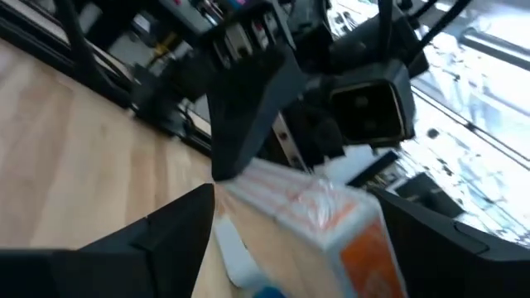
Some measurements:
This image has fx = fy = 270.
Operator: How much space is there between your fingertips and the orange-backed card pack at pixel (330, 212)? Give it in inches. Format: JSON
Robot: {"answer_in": 1.1}
